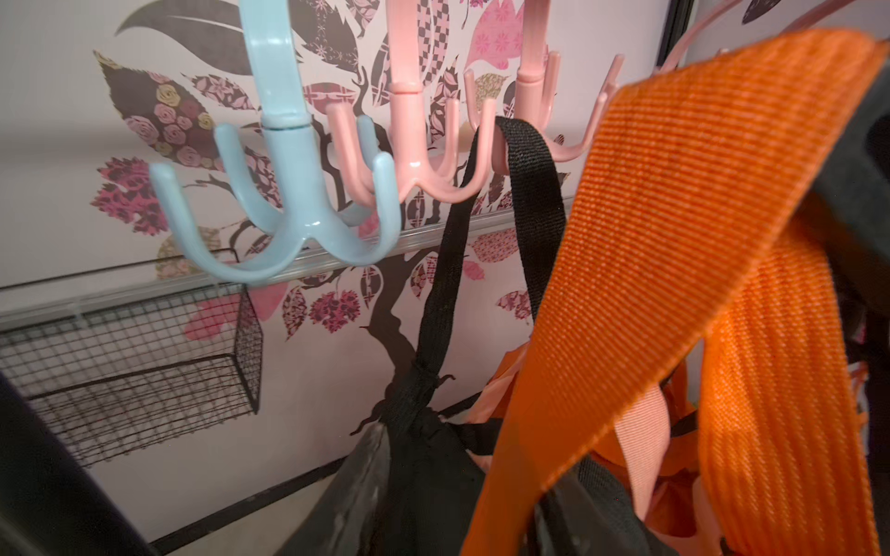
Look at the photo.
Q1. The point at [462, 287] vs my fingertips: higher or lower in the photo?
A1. higher

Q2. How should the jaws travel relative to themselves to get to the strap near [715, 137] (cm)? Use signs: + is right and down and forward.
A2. 4.5, -8.3, -0.6

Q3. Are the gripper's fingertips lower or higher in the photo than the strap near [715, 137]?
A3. lower

